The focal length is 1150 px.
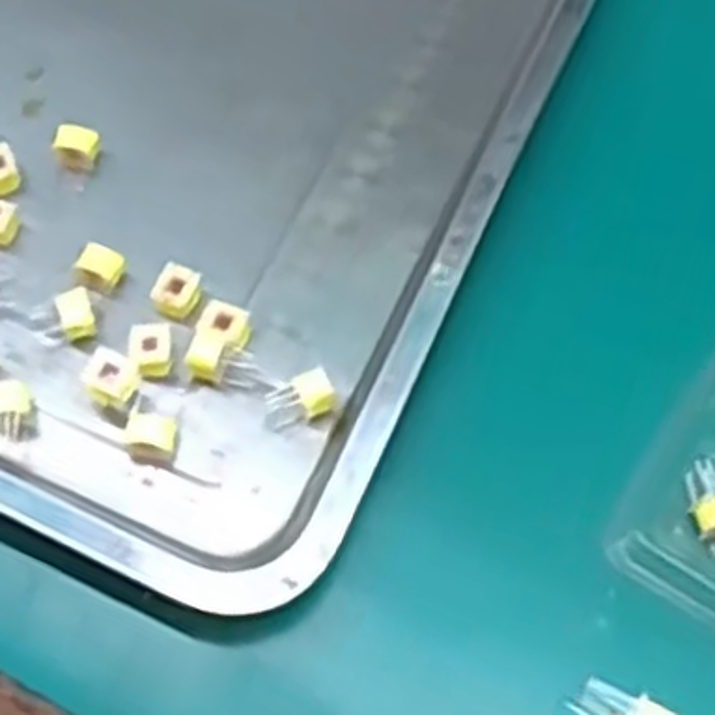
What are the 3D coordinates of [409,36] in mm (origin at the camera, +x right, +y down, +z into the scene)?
(21, -134, 481)

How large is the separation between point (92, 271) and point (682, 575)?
0.227 metres

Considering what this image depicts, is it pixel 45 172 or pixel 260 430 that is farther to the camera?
pixel 45 172

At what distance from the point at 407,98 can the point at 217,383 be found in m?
0.148

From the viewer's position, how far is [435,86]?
1.540ft

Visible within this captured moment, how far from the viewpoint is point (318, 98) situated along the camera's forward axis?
1.526ft

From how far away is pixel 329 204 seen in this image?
444mm

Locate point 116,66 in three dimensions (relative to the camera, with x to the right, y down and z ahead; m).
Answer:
(-0.100, -0.121, 0.468)

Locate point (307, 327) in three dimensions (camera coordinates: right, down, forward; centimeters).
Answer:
(-1.9, -1.1, 41.9)

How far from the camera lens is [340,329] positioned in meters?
0.419

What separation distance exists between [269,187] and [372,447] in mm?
122

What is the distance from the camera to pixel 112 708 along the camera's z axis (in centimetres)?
37.2

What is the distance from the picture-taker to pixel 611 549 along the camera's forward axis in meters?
0.391

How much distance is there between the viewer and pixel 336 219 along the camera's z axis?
0.441 metres

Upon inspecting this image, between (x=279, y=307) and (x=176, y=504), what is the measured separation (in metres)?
0.085

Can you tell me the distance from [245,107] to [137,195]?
2.30 inches

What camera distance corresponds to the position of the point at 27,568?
381 mm

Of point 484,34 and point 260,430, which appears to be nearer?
point 260,430

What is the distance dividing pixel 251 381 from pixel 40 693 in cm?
12.7

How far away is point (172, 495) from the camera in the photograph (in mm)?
388
